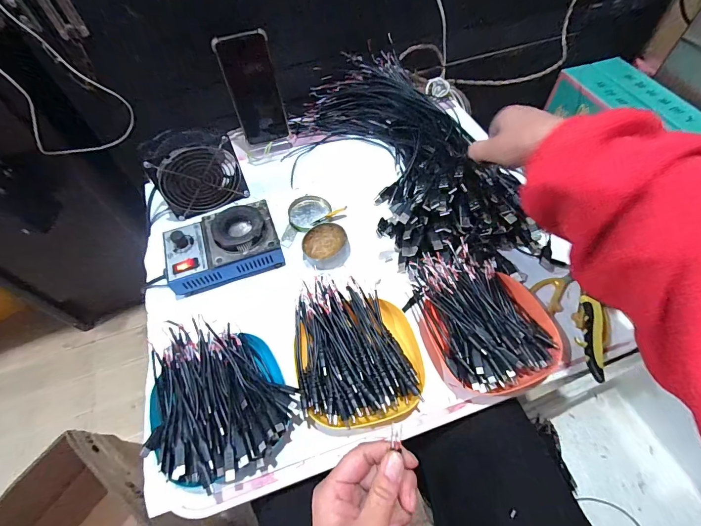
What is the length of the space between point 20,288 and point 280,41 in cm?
83.8

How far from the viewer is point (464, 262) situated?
1.446 feet

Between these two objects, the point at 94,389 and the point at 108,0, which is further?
the point at 94,389

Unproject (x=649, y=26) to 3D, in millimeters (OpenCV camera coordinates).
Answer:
(656, -520, 779)

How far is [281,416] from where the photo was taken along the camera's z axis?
360 mm

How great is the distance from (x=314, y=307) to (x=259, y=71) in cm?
38.9

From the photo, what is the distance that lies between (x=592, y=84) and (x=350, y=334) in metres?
0.809

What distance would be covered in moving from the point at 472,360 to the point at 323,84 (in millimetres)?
549

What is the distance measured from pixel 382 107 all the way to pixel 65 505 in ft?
3.279

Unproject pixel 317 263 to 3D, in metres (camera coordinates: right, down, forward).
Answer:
(-0.046, 0.000, 0.493)

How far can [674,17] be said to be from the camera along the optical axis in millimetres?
746

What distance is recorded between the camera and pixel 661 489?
735 millimetres

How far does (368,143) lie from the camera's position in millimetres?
628

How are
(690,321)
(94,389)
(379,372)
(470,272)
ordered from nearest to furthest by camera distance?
(690,321), (379,372), (470,272), (94,389)

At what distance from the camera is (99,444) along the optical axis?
668 millimetres

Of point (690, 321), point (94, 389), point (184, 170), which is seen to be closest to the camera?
point (690, 321)

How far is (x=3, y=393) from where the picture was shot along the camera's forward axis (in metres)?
0.979

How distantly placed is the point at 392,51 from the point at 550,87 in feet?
1.504

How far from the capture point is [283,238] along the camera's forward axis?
52.7cm

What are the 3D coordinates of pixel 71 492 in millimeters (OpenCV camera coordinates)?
(-567, 465, 720)

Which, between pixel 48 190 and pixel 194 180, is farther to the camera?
pixel 48 190

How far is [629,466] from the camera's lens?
762mm

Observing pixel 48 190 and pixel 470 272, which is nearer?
pixel 470 272
